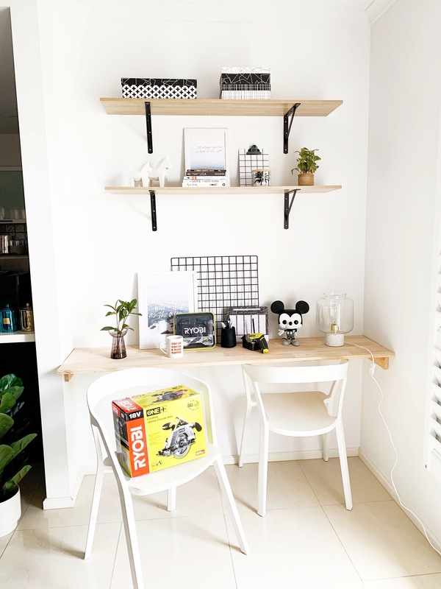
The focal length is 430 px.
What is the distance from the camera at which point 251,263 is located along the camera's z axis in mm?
2490

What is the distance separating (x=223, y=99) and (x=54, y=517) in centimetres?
225

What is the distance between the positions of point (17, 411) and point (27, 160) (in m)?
1.21

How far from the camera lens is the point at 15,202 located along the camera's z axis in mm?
3662

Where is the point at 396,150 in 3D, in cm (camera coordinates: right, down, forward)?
(88, -72, 215)

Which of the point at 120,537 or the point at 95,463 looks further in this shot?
the point at 95,463

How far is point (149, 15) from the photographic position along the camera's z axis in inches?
88.7

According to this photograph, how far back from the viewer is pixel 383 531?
6.51 ft

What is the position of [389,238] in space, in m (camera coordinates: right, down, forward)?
(0.89, -0.29, 2.25)

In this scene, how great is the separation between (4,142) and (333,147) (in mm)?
2904

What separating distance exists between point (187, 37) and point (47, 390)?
6.50ft

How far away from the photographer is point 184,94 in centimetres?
215

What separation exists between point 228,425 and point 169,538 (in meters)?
0.75

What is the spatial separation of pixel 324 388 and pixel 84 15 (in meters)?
2.45

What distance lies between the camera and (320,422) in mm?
2100

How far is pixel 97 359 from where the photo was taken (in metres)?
2.20

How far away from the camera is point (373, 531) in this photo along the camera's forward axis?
6.52ft

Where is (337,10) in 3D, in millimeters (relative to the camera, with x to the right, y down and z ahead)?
(629, -1520, 2307)

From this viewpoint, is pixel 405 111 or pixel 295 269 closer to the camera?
pixel 405 111

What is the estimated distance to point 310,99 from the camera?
94.5 inches
